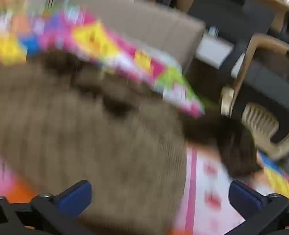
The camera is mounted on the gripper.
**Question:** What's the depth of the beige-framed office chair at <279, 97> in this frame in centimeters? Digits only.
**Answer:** 89.3

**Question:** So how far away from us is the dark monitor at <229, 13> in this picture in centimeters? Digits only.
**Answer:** 153.0

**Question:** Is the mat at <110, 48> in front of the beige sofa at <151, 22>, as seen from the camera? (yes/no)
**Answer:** yes

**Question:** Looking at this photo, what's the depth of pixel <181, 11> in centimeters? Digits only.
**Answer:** 182.0

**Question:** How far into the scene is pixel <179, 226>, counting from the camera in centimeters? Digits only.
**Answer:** 21.0

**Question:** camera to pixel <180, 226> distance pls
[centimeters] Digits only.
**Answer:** 21.2

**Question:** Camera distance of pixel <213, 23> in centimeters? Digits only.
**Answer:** 158.3

